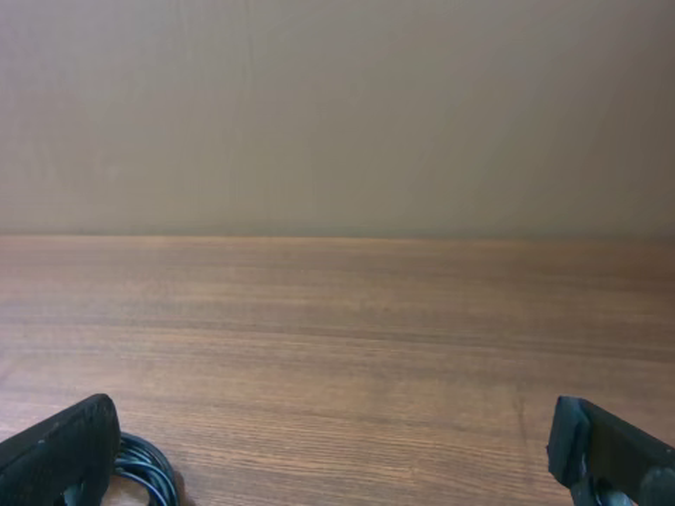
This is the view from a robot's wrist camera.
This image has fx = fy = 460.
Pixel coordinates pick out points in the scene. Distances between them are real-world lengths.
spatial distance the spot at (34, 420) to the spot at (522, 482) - 0.362 m
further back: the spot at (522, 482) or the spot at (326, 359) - the spot at (326, 359)
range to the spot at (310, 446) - 0.320 m
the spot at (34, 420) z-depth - 0.357 m
